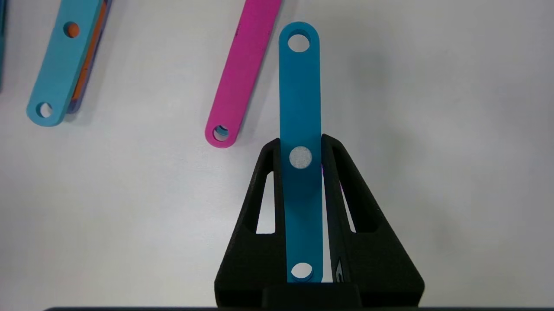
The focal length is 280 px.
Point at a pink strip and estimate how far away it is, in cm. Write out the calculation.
Location: (231, 94)
Opposite edges: (225, 65), (257, 76)
Span in the image = sqrt((257 - 225)^2 + (76 - 65)^2) = 34 px
Actual span: about 2.0 cm
Depth = focal length * actual span / span in the image = 280 * 2.0 / 34 = 16.5 cm
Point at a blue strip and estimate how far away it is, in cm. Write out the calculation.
Location: (66, 51)
Opposite edges: (45, 54), (82, 66)
Span in the image = sqrt((82 - 45)^2 + (66 - 54)^2) = 39 px
Actual span: about 2.1 cm
Depth = focal length * actual span / span in the image = 280 * 2.1 / 39 = 15.1 cm
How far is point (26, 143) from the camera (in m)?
0.176
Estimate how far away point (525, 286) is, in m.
0.193
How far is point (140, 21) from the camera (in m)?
0.170
